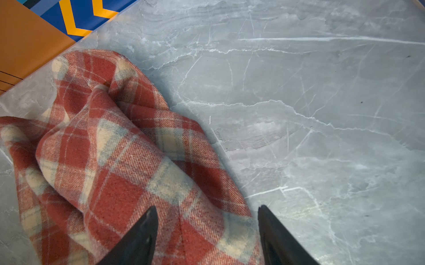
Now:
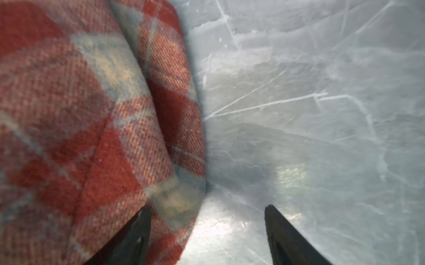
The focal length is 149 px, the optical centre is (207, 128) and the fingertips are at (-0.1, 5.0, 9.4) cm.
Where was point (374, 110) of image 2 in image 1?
[317, 196]
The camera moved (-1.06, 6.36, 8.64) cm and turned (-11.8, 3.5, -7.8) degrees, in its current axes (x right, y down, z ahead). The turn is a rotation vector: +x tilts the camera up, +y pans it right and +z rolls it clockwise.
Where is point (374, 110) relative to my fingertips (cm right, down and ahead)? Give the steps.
Same point in image 1: (317, 196)
Lens distortion: small
With the camera's turn undone = (317, 196) rotated by (11.8, -3.5, 7.8) degrees = (289, 172)
Parallax in x = 289 - 374 = -85 px
Pixels from centre = 289 - 207 = 82 px
Depth = (focal length * move right - pixels from centre * move ahead) / parallax = (149 * (-1.06) - 82 * 8.64) / (-85) = (-157.94 - 708.48) / (-85) = -866.42 / (-85) = 10.2 cm
Right of the camera = (x - centre x) * depth / focal length = (374 - 207) * 10.2 / 149 = 11.4 cm
Down from the camera = (y - centre y) * depth / focal length = (110 - 128) * 10.2 / 149 = -1.2 cm
From the fingertips = (right, down, depth) - fingertips = (11.4, -1.2, 10.2) - (-0.1, 5.0, 9.4) = (11.5, -6.2, 0.8) cm
Between the fingers? no
